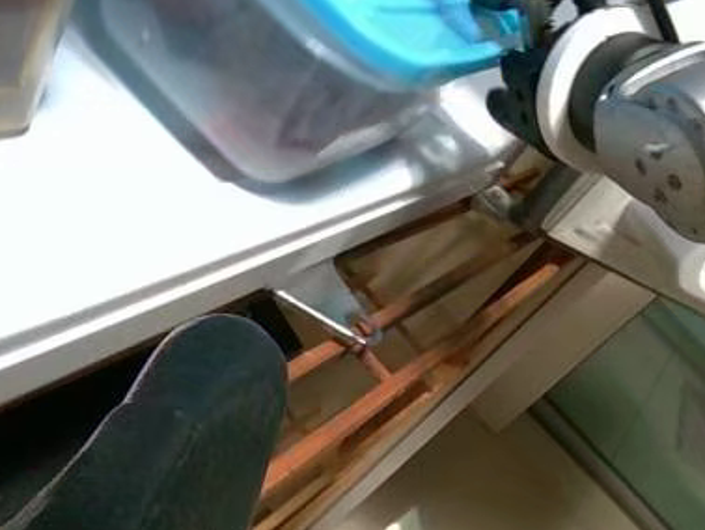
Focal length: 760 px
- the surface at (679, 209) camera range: 24.0 centimeters.
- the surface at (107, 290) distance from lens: 22.4 centimeters.
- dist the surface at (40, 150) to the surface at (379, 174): 14.4 centimeters.
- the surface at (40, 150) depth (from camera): 24.5 centimeters.
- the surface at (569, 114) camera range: 28.5 centimeters.
